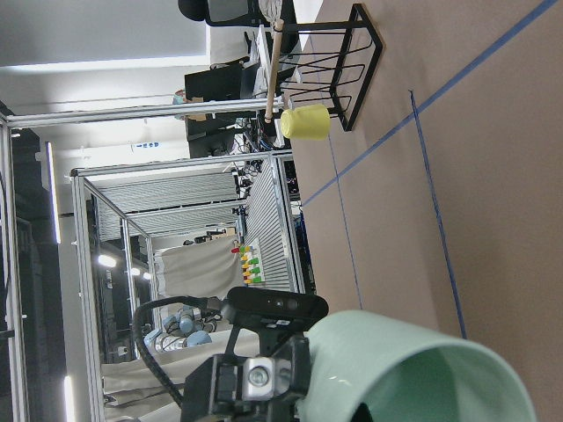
The spot at pixel [316, 129] is it farther from camera than the spot at pixel [338, 255]? (Y/N)
N.
What's the camera's distance to the spot at pixel [428, 80]? Round it. Say it as you would aloud.
Sixty centimetres.
Check which of the spot at pixel [81, 178] and the spot at pixel [342, 163] is farther from the camera.
The spot at pixel [81, 178].
